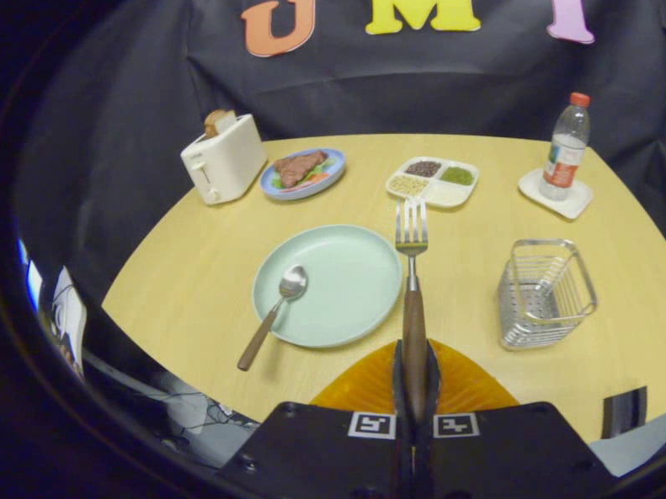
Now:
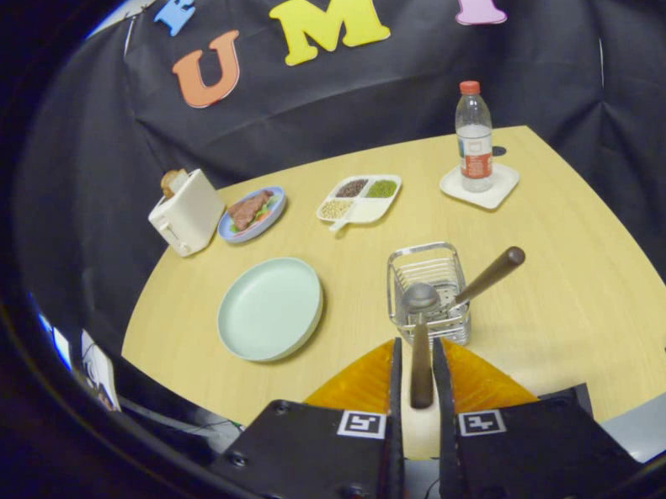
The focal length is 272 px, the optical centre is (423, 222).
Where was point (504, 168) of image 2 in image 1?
[578, 183]
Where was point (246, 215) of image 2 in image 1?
[296, 173]
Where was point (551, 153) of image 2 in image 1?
[614, 178]
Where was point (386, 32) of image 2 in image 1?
[476, 24]
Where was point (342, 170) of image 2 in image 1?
[407, 148]
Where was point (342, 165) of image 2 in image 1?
[406, 143]
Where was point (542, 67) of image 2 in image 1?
[613, 95]
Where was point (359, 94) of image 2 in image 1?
[435, 78]
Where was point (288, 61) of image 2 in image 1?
[368, 29]
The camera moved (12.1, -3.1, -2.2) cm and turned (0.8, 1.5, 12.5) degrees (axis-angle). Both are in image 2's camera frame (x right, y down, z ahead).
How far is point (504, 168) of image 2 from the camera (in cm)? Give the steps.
In image 1: (578, 183)
Lens distortion: too large to triangulate
Depth ≈ 55.0 cm
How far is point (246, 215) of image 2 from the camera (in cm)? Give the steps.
In image 1: (296, 173)
Lens distortion: too large to triangulate
Depth ≈ 58.0 cm
